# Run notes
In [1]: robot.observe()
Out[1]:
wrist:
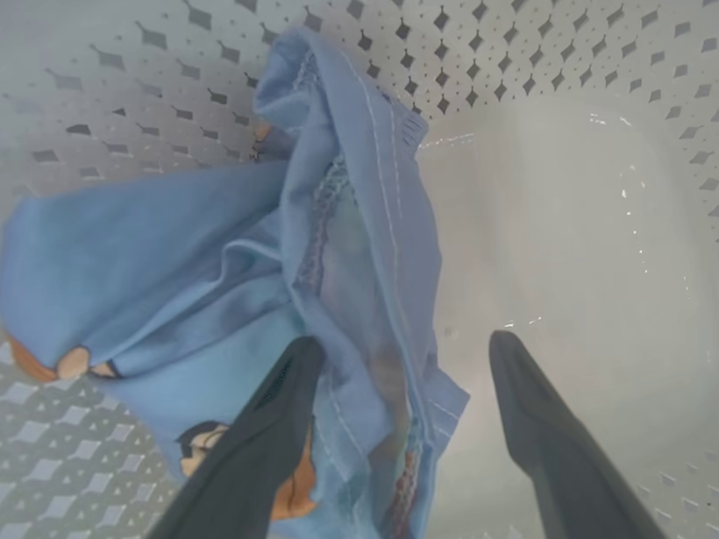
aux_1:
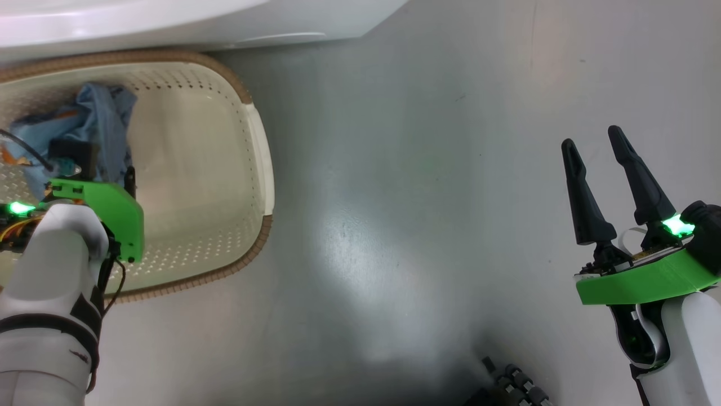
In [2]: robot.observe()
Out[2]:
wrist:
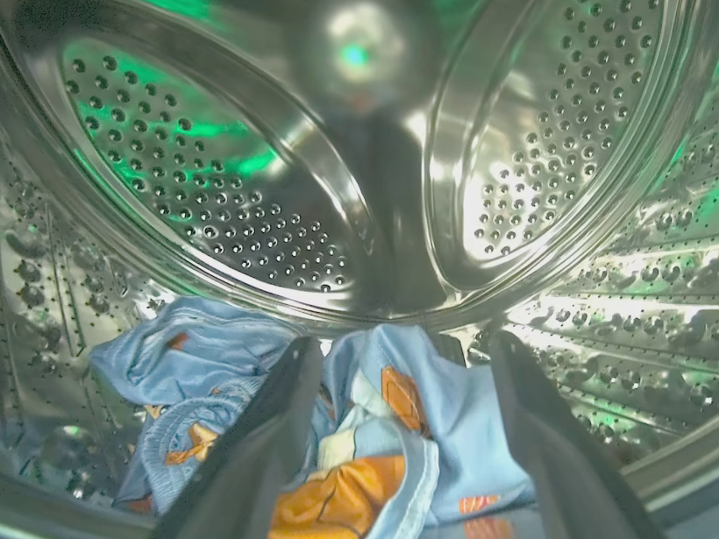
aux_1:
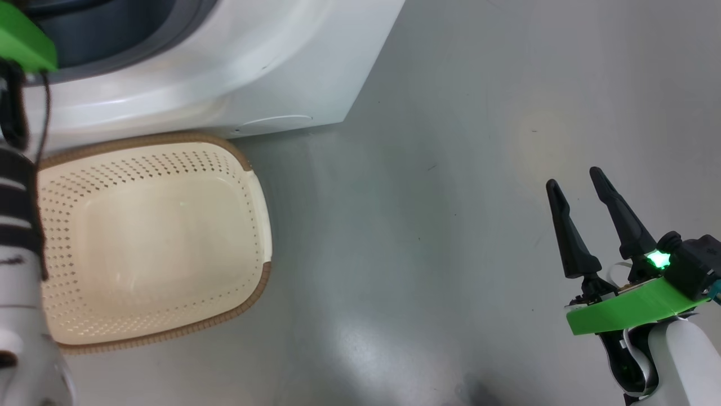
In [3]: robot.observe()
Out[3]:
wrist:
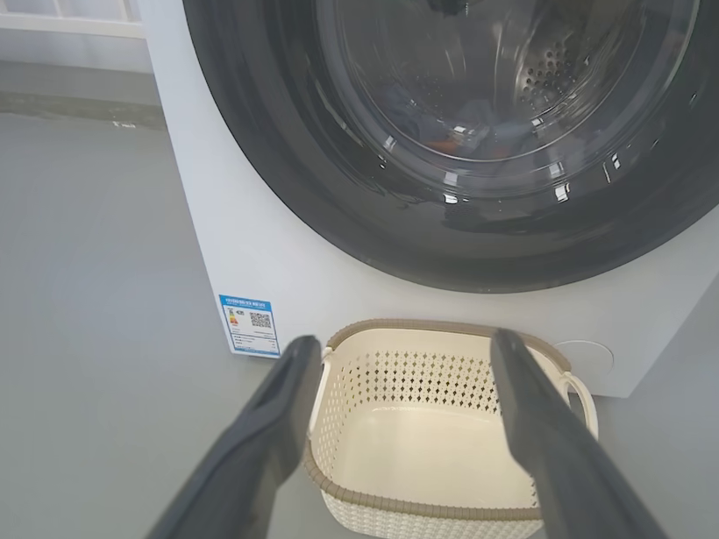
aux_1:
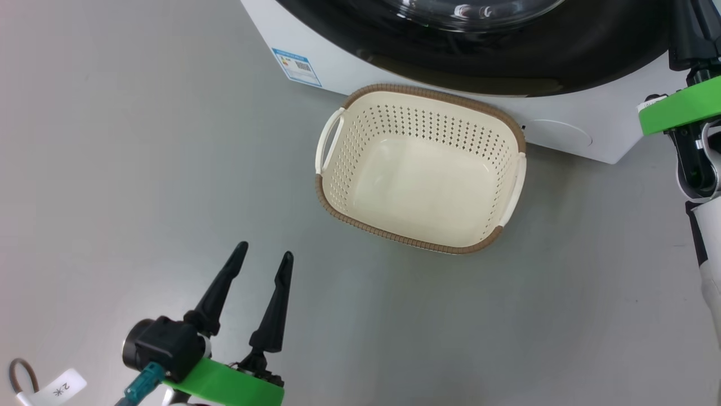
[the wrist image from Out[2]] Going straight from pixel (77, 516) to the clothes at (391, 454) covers 4.8 inches.
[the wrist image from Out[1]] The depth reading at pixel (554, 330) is 8.5 inches.
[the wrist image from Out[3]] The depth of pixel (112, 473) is 19.8 inches.
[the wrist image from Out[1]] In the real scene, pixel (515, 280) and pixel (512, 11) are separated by 5.1 inches, point to point.
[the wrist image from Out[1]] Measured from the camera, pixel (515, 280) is 8.6 inches away.
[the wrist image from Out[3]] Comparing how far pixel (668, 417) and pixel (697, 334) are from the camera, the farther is pixel (697, 334).
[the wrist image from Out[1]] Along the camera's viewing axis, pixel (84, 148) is 6.1 inches out.
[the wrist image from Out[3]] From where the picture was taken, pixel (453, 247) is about 15.4 inches away.
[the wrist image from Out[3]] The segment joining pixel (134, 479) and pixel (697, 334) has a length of 33.5 inches.
